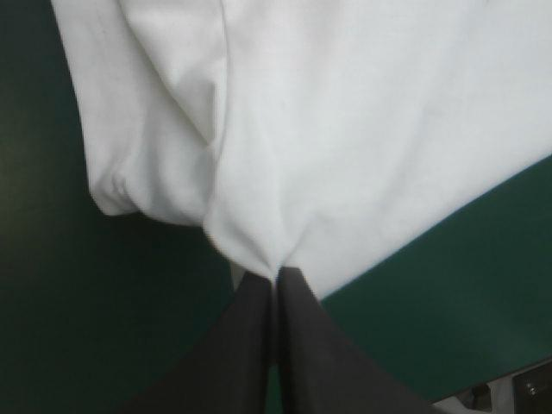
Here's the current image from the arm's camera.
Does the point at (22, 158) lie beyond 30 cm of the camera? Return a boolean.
False
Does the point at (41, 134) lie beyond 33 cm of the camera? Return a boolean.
False
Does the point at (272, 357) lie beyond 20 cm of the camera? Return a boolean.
False
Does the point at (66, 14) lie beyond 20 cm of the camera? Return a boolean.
False
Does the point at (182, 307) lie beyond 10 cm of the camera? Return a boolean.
True
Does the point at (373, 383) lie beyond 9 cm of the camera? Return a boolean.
False
